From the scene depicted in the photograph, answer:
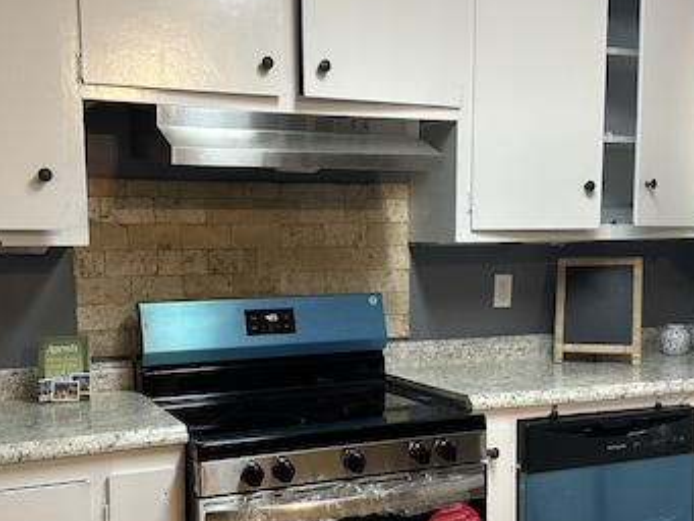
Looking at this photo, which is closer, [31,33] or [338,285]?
[31,33]

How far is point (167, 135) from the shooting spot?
2.24 metres

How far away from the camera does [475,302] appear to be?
119 inches

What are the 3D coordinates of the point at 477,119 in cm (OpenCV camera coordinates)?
(38, -41, 264)

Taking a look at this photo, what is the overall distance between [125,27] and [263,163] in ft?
1.53

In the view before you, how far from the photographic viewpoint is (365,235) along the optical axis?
2836mm

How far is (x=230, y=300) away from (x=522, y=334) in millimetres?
1139

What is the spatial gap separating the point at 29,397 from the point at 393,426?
101 centimetres

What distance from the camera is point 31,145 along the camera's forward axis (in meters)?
2.11

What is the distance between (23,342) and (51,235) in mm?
415

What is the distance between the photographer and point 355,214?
111 inches

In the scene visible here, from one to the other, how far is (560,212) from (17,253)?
63.0 inches

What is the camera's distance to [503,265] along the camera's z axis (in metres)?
3.09

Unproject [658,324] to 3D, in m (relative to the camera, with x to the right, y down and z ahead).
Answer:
(1.18, 0.24, 3.33)

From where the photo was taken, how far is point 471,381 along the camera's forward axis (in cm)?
258

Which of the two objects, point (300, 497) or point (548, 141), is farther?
point (548, 141)

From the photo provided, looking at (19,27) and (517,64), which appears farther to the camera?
(517,64)

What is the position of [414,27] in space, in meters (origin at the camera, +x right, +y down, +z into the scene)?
(0.19, -0.65, 2.53)

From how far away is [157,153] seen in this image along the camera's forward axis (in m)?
2.33

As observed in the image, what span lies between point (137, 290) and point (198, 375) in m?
0.32

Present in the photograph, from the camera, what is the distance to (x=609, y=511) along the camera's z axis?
249 centimetres
